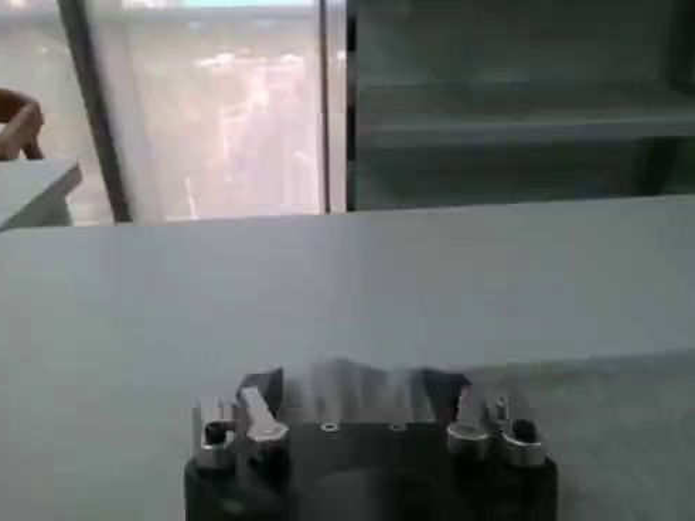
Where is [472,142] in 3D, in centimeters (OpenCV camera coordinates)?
(24.5, -23.3, 93.5)

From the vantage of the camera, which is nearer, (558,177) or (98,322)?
(98,322)

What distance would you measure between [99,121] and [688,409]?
159.7cm

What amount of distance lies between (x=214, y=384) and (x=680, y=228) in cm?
37.7

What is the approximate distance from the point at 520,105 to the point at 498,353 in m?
0.967

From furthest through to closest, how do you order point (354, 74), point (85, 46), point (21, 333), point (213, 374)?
point (85, 46)
point (354, 74)
point (21, 333)
point (213, 374)

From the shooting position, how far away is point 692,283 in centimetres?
31.1

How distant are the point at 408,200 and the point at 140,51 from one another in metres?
0.900

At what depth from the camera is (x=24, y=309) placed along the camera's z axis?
0.282m

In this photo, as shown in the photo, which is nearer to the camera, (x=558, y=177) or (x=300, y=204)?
(x=558, y=177)

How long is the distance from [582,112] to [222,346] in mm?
1025

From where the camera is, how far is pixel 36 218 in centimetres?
43.9

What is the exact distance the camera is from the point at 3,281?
31.0 cm

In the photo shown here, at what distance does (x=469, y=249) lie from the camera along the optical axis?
352 millimetres

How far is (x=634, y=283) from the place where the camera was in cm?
31.1

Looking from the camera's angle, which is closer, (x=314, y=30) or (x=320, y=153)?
(x=314, y=30)

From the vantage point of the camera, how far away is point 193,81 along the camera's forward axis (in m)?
1.396

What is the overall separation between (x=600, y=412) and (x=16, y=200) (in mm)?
508

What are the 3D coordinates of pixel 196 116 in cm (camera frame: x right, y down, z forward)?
(-47.4, -44.9, 144.3)

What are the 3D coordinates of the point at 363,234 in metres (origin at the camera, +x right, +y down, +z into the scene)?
(0.012, -0.021, 0.372)

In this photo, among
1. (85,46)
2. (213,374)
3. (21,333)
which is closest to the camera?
(213,374)

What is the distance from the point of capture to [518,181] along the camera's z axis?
1.380m

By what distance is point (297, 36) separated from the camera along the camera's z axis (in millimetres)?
1344
